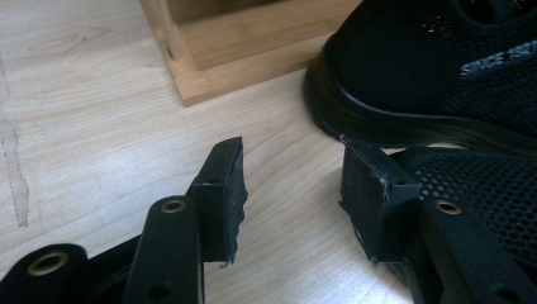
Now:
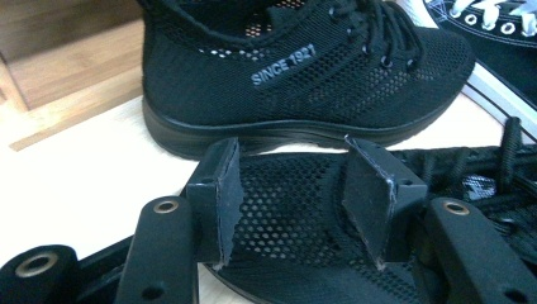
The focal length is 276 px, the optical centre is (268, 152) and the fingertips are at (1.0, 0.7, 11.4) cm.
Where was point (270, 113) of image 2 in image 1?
[458, 107]
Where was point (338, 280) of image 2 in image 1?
out of view
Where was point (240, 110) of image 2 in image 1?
[428, 100]
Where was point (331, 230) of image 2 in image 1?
out of view
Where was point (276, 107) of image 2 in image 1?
[468, 102]
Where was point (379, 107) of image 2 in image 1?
out of view
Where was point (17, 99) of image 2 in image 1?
[189, 58]
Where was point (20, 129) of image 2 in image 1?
[192, 87]
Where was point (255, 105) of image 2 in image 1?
[448, 97]
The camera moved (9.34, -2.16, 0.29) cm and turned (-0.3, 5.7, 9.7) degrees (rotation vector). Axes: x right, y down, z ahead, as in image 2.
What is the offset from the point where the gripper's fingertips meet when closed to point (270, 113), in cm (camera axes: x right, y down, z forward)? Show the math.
Match in image 1: (458, 107)
Lens distortion: small
Corrected for the turn = (458, 107) rotated by (0.3, -5.7, -9.7) degrees = (411, 81)
Parallax in x = 411 − 270 = 141 px
Pixels from centre = 411 − 268 = 143 px
Depth = (focal length × move right − pixels from centre × move ahead) / parallax = (276 × 9.34 − 143 × 0.29) / 141 = (2577.84 − 41.47) / 141 = 2536.37 / 141 = 18.0 cm
Right of the camera = (x − centre x) × depth / focal length = (270 − 268) × 18.0 / 276 = 0.1 cm
Down from the camera = (y − centre y) × depth / focal length = (113 − 152) × 18.0 / 276 = -2.5 cm
From the fingertips = (right, down, depth) − fingertips = (0.1, -2.5, 18.0) − (1.0, 0.7, 11.4) = (-0.9, -3.2, 6.6) cm
Between the fingers? no
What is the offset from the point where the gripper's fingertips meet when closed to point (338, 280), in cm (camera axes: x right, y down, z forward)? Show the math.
Match in image 1: out of view, so can't triangulate
Estimated depth ≈ 13.9 cm
Right of the camera = (x − centre x) × depth / focal length = (338 − 268) × 13.9 / 276 = 3.5 cm
Down from the camera = (y − centre y) × depth / focal length = (280 − 152) × 13.9 / 276 = 6.4 cm
From the fingertips = (right, down, depth) − fingertips = (3.5, 6.4, 13.9) − (1.0, 0.7, 11.4) = (2.5, 5.7, 2.5) cm
Between the fingers? no
